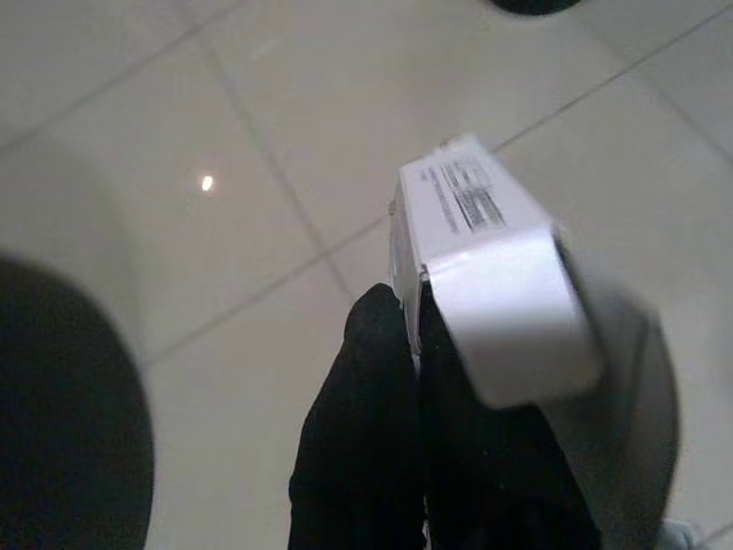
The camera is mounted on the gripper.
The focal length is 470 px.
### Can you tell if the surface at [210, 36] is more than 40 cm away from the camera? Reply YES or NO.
YES

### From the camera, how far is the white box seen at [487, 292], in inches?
The z-distance from the camera to the white box seen at [487, 292] is 2.8 in.

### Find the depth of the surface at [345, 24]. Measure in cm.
From where the picture was taken, the surface at [345, 24] is about 82.4 cm away.

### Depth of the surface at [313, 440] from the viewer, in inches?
The camera is separated from the surface at [313, 440] by 2.4 in.

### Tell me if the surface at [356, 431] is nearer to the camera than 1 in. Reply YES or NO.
NO

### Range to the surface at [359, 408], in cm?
The surface at [359, 408] has a depth from the camera of 6.2 cm.

